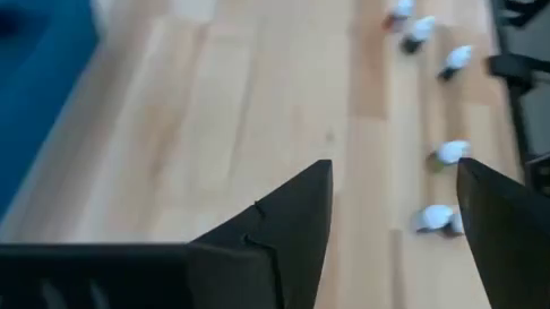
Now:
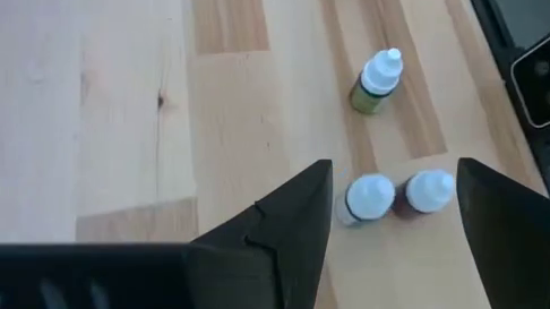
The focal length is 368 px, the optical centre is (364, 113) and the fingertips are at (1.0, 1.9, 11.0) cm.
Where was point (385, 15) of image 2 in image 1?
[455, 115]
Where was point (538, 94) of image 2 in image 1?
[539, 185]
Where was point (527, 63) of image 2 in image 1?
[535, 166]
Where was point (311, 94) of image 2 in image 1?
[406, 153]
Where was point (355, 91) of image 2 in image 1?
[431, 158]
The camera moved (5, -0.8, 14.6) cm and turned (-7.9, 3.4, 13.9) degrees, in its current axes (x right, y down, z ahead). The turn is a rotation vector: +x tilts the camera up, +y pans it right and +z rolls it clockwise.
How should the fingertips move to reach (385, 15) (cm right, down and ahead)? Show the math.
Match in image 1: (455, 115)
Lens distortion: small
Corrected for the turn = (455, 115) rotated by (7.9, -3.4, -13.9) degrees = (425, 45)
Shift in x = 425 - 385 = 40 px
Pixels from centre = 425 - 364 = 61 px
Depth = (focal length * move right - pixels from centre * move ahead) / shift = (368 * 5 - 61 * 14.6) / 40 = (1840 - 890.6) / 40 = 949.4 / 40 = 23.7 cm
Right of the camera = (x - centre x) * depth / focal length = (385 - 364) * 23.7 / 368 = 1.4 cm
Down from the camera = (y - centre y) * depth / focal length = (15 - 113) * 23.7 / 368 = -6.3 cm
Offset = (right, down, depth) - fingertips = (1.4, -6.3, 23.7) - (1.0, 1.9, 11.0) = (0.4, -8.2, 12.7) cm
Would the fingertips close on that exact spot? no
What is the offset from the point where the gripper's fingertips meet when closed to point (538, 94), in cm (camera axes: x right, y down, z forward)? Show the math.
Match in image 1: (539, 185)
Lens distortion: small, but there's too little parallax to triangulate reliably
Estimated depth ≈ 20.9 cm
Right of the camera = (x - centre x) * depth / focal length = (538 - 364) * 20.9 / 368 = 9.9 cm
Down from the camera = (y - centre y) * depth / focal length = (94 - 113) * 20.9 / 368 = -1.1 cm
Offset = (right, down, depth) - fingertips = (9.9, -1.1, 20.9) - (1.0, 1.9, 11.0) = (8.9, -3.0, 9.9) cm
Would the fingertips close on that exact spot? no
